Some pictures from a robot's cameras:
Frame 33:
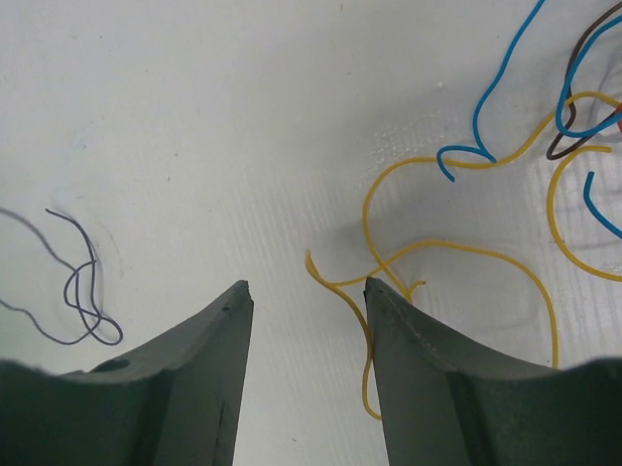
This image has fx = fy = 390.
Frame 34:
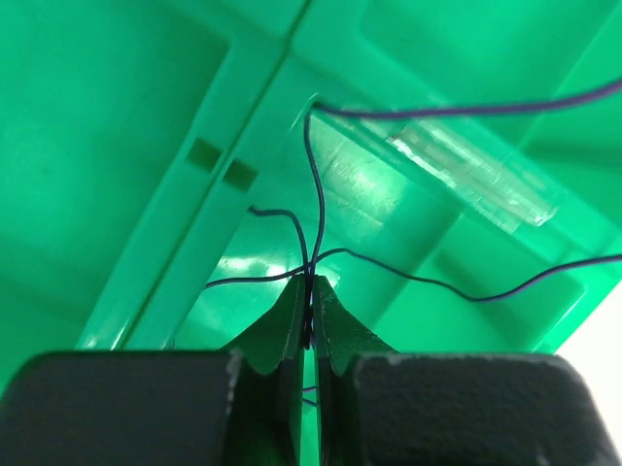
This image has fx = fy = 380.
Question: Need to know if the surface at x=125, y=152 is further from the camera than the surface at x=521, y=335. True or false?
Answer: true

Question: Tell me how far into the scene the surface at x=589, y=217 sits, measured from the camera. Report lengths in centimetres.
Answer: 9.8

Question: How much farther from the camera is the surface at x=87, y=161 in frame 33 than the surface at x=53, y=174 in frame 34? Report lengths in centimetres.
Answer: 11.5

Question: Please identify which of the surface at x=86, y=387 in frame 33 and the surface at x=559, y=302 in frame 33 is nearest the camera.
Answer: surface at x=86, y=387 in frame 33

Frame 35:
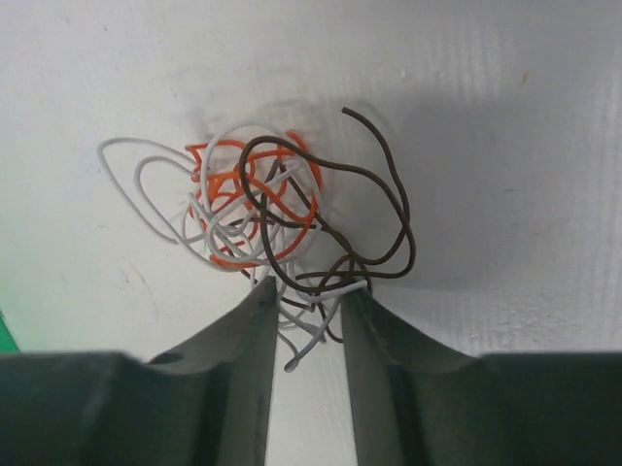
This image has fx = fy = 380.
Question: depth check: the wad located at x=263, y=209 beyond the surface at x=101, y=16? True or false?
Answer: false

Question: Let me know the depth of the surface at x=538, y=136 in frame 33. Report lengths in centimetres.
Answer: 16.2

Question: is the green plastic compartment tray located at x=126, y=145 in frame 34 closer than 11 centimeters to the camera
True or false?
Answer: false

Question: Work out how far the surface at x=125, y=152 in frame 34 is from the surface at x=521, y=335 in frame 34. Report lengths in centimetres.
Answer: 16.7

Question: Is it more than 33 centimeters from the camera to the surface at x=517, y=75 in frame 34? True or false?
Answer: false

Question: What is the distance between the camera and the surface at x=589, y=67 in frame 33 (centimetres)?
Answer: 15.2

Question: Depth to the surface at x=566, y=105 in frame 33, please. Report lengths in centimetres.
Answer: 15.4

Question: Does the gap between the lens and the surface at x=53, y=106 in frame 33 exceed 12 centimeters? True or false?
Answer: true

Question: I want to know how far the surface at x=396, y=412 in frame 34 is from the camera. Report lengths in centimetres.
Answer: 3.0

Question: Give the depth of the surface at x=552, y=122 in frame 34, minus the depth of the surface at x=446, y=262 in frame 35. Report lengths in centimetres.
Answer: 3.0

